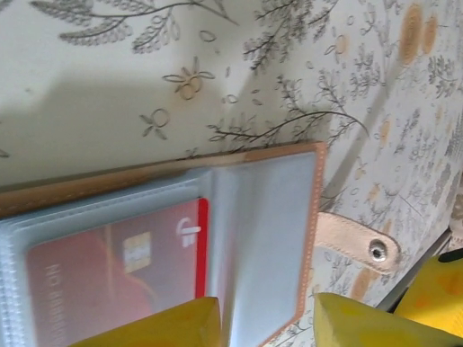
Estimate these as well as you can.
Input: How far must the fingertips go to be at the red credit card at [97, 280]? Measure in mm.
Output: 46 mm away.
